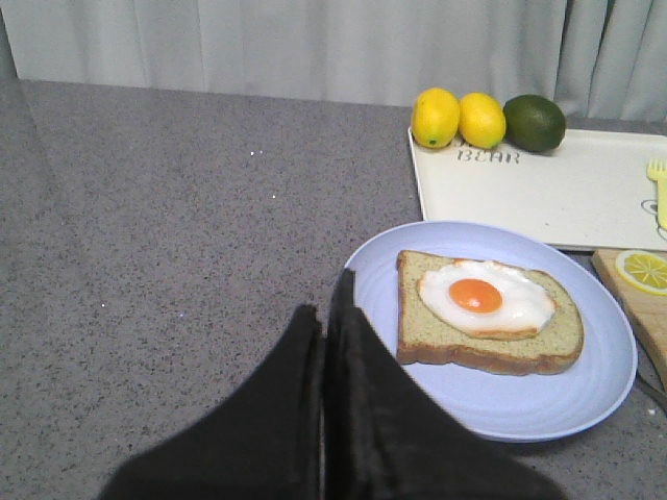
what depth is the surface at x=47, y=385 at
36.1cm.
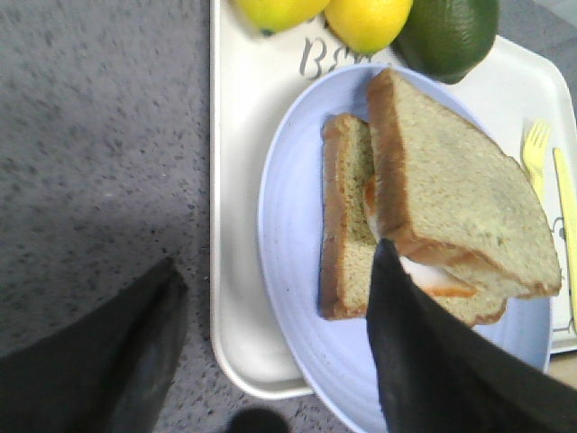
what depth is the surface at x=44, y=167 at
19.1cm.
